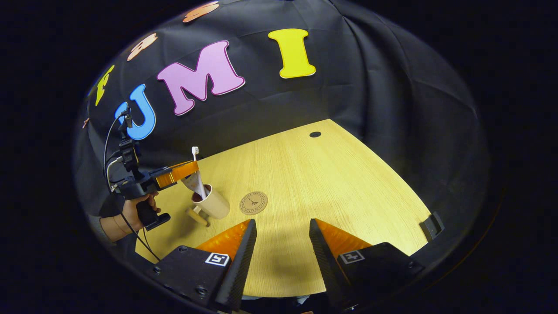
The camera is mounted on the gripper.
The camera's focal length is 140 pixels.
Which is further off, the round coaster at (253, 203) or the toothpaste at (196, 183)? round coaster
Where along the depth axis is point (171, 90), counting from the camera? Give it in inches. 16.6
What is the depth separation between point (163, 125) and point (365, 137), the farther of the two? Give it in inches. 6.2
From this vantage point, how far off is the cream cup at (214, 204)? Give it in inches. 13.6
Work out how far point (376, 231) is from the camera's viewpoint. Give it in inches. 8.1
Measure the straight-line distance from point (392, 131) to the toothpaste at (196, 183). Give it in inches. 33.1
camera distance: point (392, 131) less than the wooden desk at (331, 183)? no
